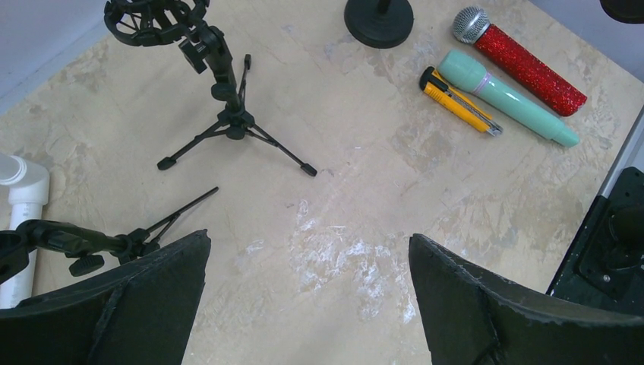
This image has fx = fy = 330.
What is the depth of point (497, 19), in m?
0.55
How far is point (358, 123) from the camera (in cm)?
46.8
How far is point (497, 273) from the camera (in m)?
0.44
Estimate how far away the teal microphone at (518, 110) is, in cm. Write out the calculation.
Real size ~ 23.2 cm
Edges: (444, 58), (569, 146)
Size in the image = sqrt((569 - 444)**2 + (146 - 58)**2) = 153 px
Depth = focal length * real size / size in the image = 330 * 23.2 / 153 = 50.0 cm
